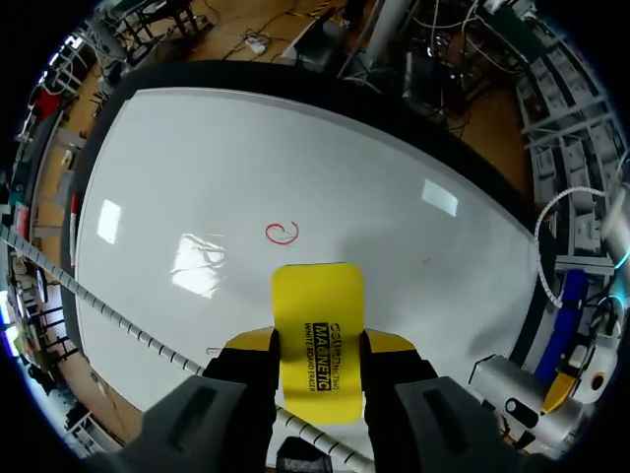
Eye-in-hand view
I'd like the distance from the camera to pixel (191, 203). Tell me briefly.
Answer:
I'd estimate 7.9 in.
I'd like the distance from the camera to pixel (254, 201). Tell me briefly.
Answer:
I'd estimate 8.1 in.
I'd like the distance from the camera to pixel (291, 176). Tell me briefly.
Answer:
I'd estimate 8.3 in.
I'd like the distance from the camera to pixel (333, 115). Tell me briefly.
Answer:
I'd estimate 8.4 in.
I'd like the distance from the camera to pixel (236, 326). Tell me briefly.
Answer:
I'd estimate 8.0 in.
